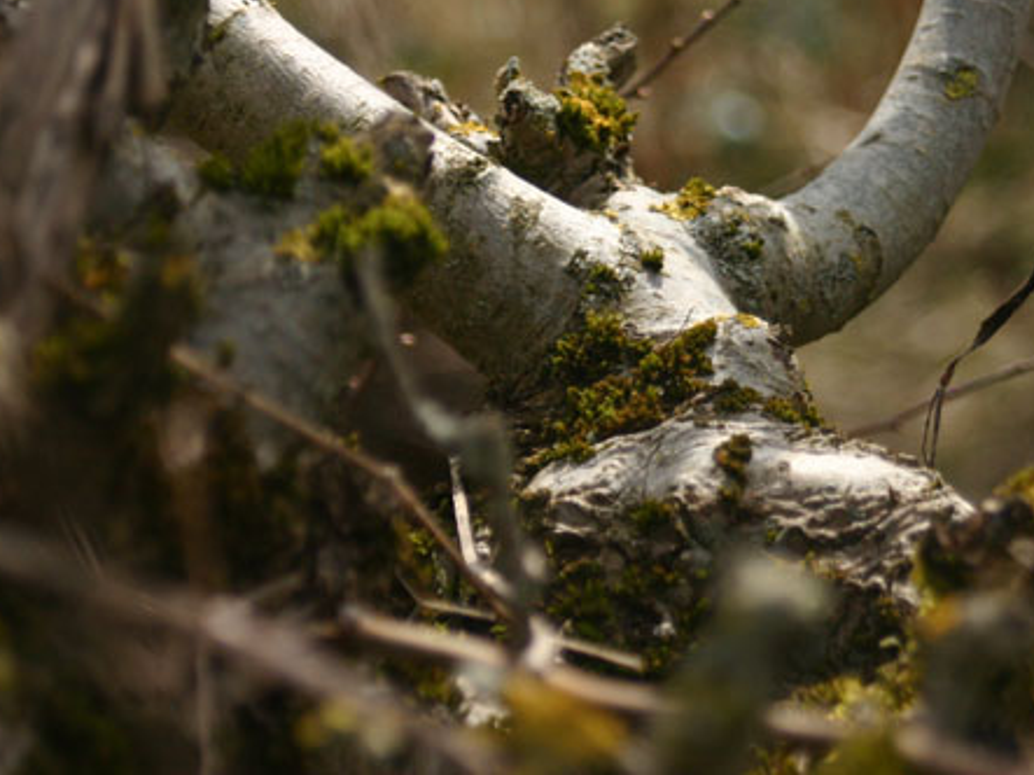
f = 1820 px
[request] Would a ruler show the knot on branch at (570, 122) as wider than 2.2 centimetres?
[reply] Yep
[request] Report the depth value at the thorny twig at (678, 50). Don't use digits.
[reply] Sixty-nine centimetres
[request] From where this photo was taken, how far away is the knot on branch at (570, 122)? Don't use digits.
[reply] Fifty-five centimetres
